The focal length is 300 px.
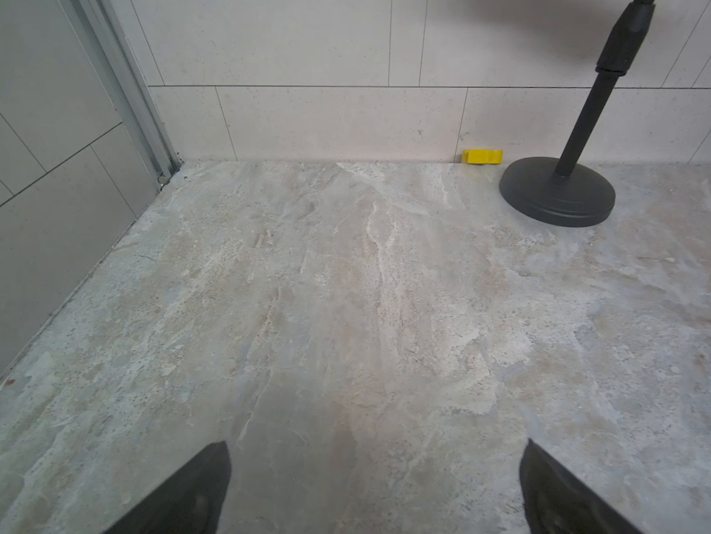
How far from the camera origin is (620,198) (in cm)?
30.6

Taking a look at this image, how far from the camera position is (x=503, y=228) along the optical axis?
282 mm

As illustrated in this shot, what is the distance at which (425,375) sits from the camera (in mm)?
188

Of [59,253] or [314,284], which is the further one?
[59,253]

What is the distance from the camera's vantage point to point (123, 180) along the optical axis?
1.260ft

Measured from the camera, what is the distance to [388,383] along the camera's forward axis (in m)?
0.186

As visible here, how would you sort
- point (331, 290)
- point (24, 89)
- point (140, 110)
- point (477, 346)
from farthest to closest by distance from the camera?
1. point (140, 110)
2. point (24, 89)
3. point (331, 290)
4. point (477, 346)

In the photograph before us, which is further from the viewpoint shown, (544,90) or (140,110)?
(140,110)

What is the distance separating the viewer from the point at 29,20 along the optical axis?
0.298m

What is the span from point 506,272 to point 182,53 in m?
0.402

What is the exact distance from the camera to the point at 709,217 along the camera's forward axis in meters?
0.279

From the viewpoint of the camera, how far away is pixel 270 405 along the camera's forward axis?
0.182 m

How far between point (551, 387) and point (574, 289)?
0.090 meters

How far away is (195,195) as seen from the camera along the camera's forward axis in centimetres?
34.5

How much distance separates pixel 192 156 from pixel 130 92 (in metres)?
0.083

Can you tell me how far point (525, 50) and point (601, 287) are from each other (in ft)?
0.841

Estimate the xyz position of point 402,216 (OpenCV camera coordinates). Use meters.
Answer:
(0.048, -0.047, 0.302)

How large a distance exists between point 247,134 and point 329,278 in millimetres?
255

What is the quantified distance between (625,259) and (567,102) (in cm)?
21.0

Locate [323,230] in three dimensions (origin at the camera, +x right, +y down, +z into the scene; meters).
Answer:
(-0.029, -0.032, 0.293)

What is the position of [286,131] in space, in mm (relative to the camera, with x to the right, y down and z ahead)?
(-86, -160, 399)

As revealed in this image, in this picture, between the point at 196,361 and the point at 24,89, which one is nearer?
the point at 196,361

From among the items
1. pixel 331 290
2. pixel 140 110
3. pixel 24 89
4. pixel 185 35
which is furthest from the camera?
pixel 140 110
